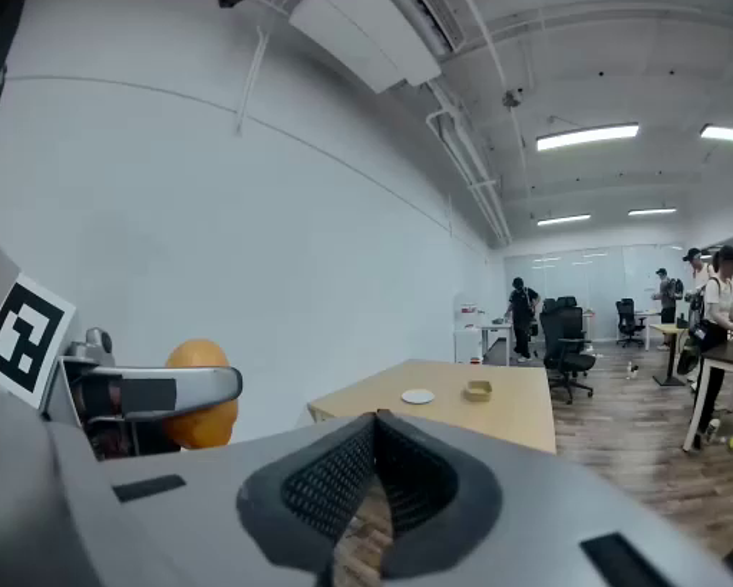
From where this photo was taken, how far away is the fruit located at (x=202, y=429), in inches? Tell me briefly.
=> The range from the camera to the fruit located at (x=202, y=429) is 4.3 in.
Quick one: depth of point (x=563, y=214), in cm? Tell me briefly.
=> The estimated depth of point (x=563, y=214) from the camera is 367.7 cm.
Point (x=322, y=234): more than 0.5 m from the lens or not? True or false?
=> True.
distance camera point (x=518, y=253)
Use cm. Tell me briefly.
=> Looking through the camera, point (x=518, y=253) is about 436.4 cm away.
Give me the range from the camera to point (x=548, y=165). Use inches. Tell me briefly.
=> In camera coordinates, point (x=548, y=165) has a depth of 111.9 in.
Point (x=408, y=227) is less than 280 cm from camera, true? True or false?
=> True.
